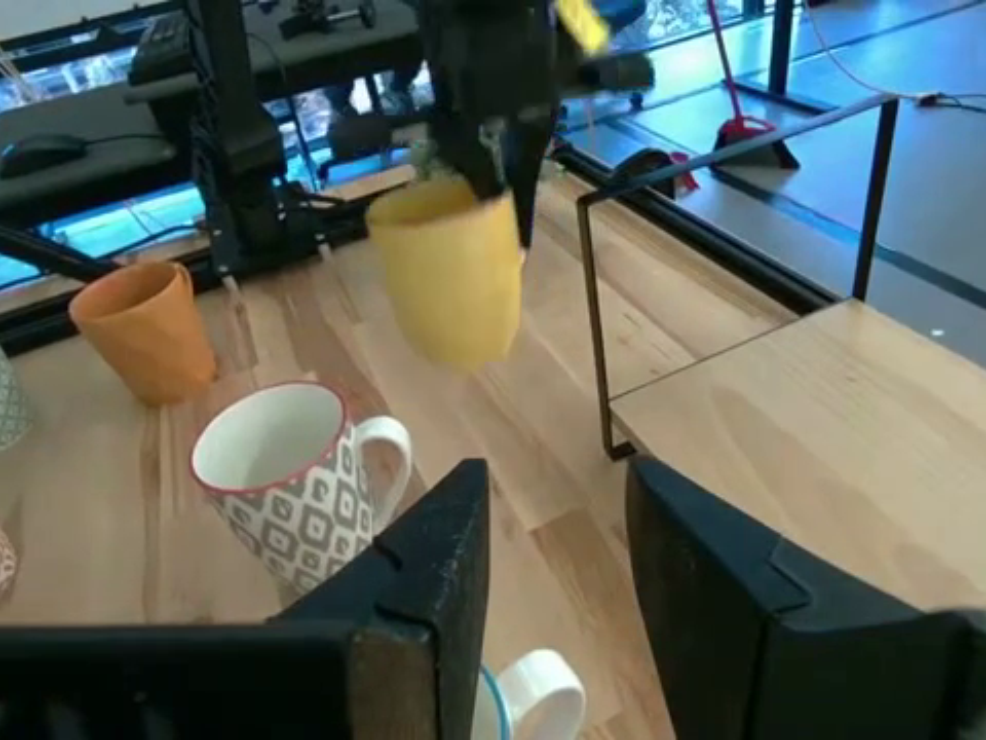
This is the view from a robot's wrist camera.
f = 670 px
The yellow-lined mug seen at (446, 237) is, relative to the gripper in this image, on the left.
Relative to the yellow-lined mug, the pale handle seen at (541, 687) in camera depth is closer.
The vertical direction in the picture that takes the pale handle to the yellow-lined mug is up.
